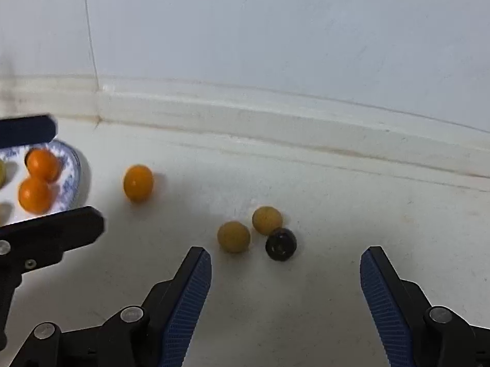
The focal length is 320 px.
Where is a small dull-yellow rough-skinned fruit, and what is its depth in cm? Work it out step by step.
Location: (233, 237)
Opposite edges: (217, 237), (250, 237)
Span in the image = 250 - 217 = 33 px
Actual span ≈ 2.8 cm
Distance from the camera = focal length · actual span / span in the image = 320 · 2.8 / 33 = 27.2 cm
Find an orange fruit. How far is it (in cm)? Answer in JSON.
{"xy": [33, 193], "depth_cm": 24.3}
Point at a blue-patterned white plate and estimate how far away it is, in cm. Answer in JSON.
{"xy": [13, 172], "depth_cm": 28.9}
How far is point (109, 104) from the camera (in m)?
0.378
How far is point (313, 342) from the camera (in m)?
0.207
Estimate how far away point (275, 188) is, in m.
0.328
